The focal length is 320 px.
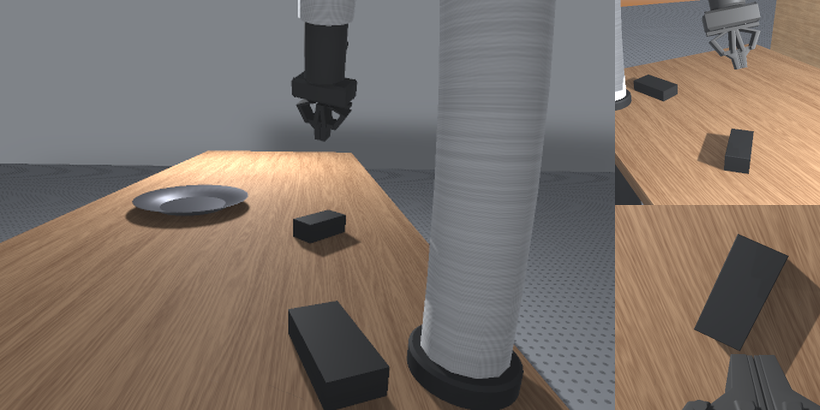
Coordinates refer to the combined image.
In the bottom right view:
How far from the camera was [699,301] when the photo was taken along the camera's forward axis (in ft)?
0.994

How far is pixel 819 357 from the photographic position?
30.4 cm

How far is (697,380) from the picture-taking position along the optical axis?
317 mm

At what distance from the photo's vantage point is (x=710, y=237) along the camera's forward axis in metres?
0.292

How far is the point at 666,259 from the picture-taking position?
0.979ft

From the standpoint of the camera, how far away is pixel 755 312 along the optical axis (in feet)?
0.878

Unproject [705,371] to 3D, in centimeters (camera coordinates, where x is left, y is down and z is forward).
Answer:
(1.2, 6.2, 31.4)

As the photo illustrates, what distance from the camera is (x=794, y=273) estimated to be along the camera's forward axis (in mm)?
292

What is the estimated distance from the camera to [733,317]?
27.0cm

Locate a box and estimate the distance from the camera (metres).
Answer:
(740, 291), 0.266 metres
